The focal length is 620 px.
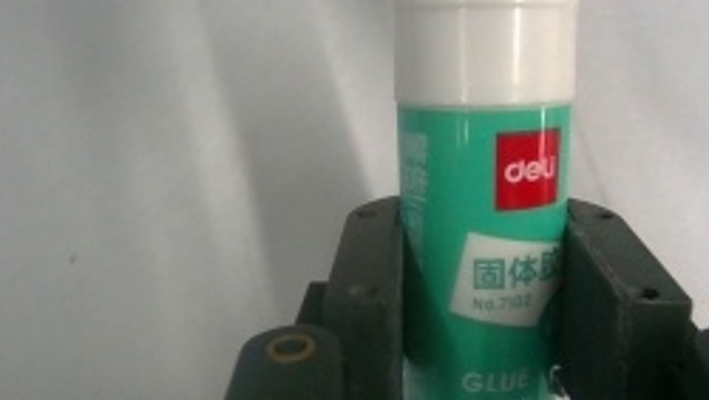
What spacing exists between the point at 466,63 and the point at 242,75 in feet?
0.299

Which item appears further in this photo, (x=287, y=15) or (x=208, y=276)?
(x=287, y=15)

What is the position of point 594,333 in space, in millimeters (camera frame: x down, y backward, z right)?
(17, -76, 31)

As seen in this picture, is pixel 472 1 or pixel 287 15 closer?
pixel 472 1

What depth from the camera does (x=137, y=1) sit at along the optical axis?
0.163 metres

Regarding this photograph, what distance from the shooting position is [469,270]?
0.083 metres

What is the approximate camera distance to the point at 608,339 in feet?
0.236

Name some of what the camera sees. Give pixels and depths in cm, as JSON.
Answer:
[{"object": "green-and-white glue stick", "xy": [483, 217], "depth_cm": 8.1}]

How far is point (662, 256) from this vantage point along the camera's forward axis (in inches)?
6.05

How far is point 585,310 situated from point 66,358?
0.333 ft

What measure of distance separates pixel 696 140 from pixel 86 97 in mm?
162

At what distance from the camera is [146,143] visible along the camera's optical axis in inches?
5.81

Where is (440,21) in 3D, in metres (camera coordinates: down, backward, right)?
(-0.023, -0.079, 0.011)

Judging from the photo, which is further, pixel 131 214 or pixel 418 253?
pixel 131 214

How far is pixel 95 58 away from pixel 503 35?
0.112 metres

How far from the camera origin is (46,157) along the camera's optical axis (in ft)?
0.469

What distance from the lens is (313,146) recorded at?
6.03 inches

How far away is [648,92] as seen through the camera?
0.173 metres
